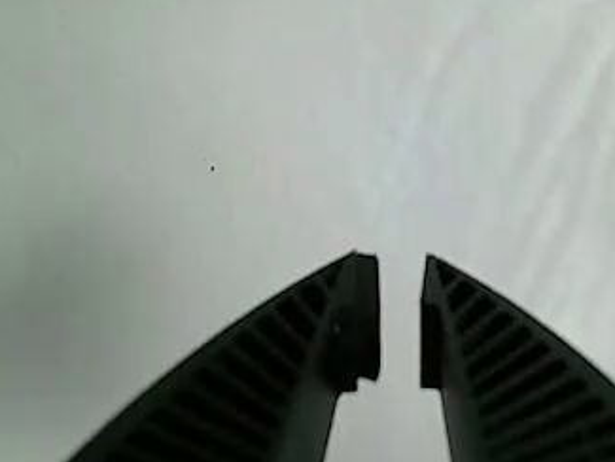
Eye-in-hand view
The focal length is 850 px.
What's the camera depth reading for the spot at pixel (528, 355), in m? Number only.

0.107

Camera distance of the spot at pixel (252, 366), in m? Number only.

0.108

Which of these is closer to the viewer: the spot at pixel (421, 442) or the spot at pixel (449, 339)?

spot at pixel (449, 339)

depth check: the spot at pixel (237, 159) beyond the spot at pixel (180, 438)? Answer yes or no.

yes

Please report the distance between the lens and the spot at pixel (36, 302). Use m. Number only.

0.249

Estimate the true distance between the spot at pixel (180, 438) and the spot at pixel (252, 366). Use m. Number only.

0.014

